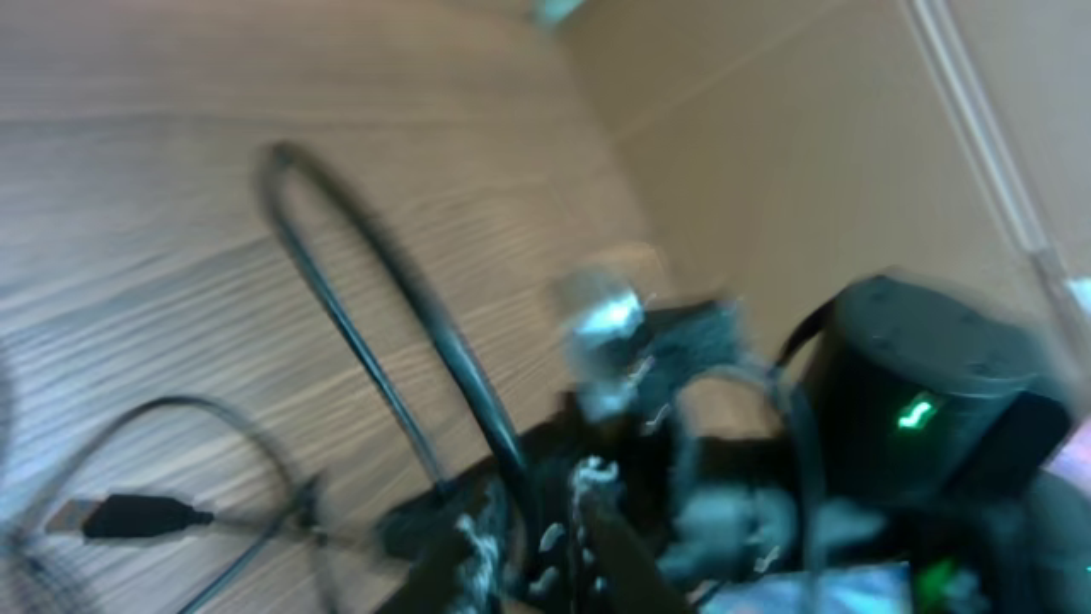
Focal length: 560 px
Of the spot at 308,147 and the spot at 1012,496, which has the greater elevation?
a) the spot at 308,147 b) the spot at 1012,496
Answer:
b)
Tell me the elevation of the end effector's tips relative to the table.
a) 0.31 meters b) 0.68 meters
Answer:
a)
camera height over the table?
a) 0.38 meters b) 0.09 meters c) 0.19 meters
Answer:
a)
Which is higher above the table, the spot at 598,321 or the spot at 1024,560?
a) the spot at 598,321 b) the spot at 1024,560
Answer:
b)
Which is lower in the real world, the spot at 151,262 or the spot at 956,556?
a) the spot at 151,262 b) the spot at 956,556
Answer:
a)
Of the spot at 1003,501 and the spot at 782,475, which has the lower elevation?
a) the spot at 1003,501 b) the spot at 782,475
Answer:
b)
